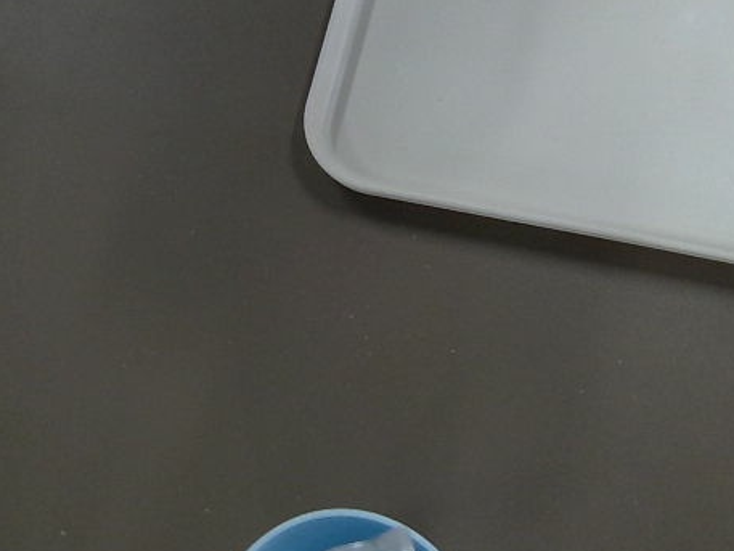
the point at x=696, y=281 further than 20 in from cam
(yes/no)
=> no
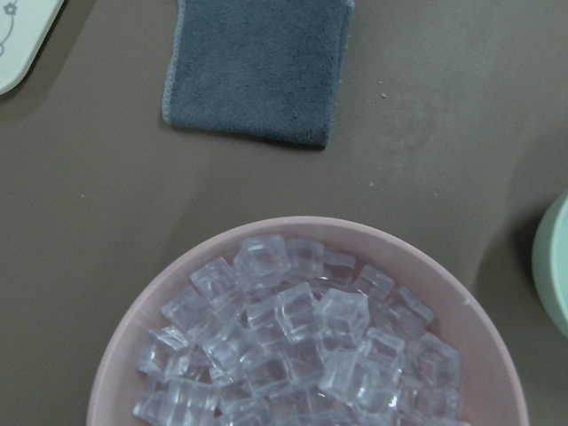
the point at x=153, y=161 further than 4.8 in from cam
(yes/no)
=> yes
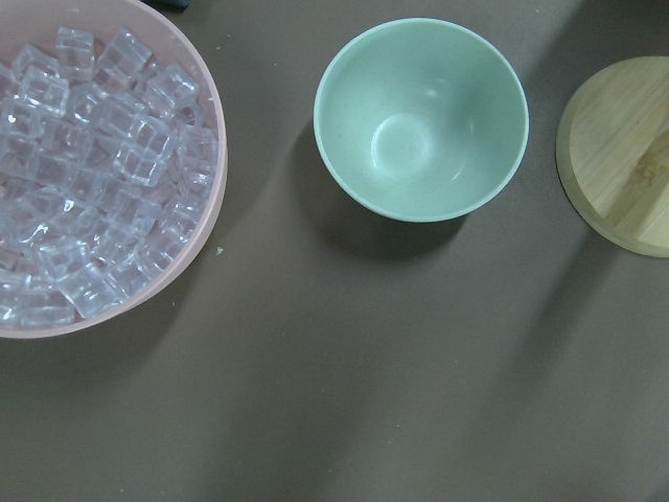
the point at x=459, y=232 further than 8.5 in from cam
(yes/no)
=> yes
